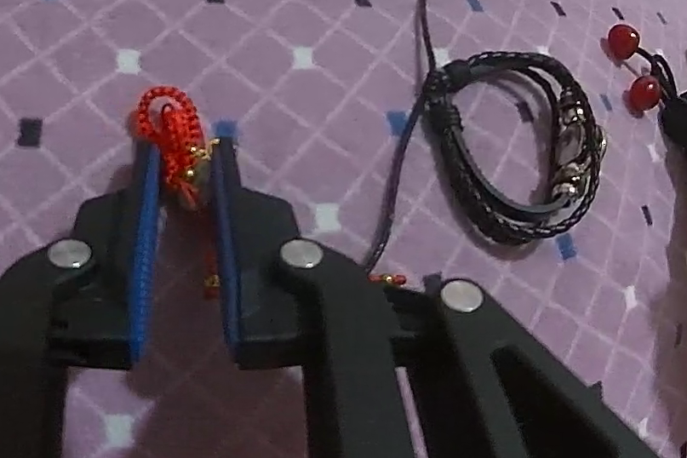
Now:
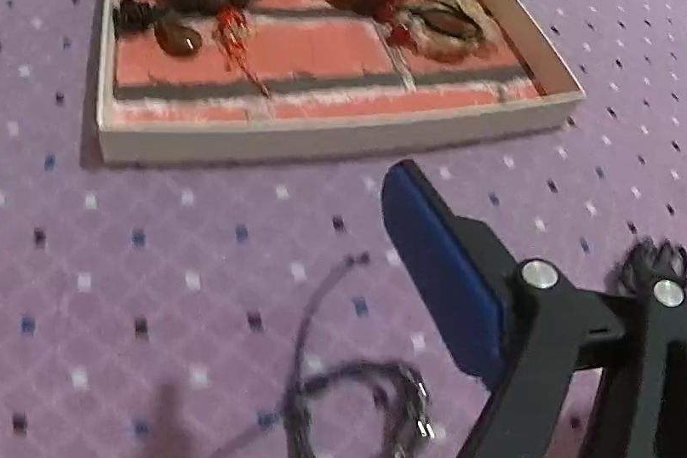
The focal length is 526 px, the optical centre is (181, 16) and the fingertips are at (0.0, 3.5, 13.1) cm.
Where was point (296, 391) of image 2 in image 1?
[433, 83]
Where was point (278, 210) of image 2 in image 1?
out of view
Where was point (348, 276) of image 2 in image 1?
out of view
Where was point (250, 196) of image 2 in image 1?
out of view
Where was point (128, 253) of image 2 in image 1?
out of view
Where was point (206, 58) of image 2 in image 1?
out of view
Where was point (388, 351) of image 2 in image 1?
[522, 51]
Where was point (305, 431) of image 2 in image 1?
[459, 133]
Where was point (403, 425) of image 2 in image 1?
[562, 146]
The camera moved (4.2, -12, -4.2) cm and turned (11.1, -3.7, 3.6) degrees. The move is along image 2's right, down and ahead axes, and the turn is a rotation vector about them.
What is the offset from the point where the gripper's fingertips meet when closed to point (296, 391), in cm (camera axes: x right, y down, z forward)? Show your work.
Match in image 1: (433, 83)
Lens distortion: too large to triangulate
Depth ≈ 18.3 cm
Right of the camera ≈ 5.0 cm
Down from the camera ≈ 16.5 cm
From the fingertips = (right, down, depth) − fingertips = (5.0, 16.5, 18.3) − (0.0, 3.5, 13.1) = (5.0, 13.0, 5.2) cm
Would closing now pinch that exact spot? no
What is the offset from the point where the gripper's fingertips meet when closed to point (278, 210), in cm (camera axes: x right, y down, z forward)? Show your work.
Match in image 1: out of view, so can't triangulate
Depth ≈ 26.8 cm
Right of the camera ≈ 5.3 cm
Down from the camera ≈ 10.5 cm
From the fingertips = (right, down, depth) − fingertips = (5.3, 10.5, 26.8) − (0.0, 3.5, 13.1) = (5.3, 7.0, 13.7) cm
Would closing now pinch that exact spot? no
